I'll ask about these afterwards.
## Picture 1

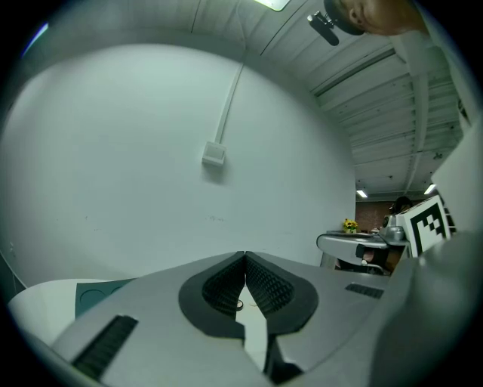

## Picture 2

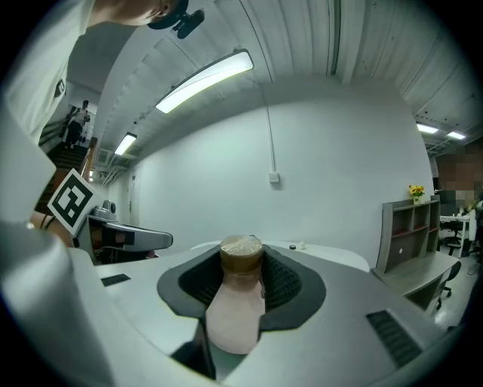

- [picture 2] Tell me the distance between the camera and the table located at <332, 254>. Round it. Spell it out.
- fifty-eight centimetres
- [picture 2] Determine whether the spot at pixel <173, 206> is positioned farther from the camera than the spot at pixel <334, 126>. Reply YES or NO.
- YES
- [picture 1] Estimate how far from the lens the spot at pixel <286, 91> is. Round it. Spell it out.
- seventy-six centimetres
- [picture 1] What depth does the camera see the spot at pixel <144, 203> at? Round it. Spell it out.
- thirty-six centimetres
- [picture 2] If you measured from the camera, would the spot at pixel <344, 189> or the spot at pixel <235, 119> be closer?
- the spot at pixel <344, 189>
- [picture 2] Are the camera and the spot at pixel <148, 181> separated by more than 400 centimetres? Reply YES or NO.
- NO
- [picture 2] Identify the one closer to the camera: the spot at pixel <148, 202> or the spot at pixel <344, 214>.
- the spot at pixel <344, 214>
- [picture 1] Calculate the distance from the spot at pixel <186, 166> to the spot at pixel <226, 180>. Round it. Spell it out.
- eighteen centimetres
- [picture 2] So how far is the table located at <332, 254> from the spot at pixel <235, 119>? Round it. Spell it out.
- one hundred sixty-four centimetres
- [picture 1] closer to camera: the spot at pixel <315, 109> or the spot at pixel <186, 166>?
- the spot at pixel <186, 166>
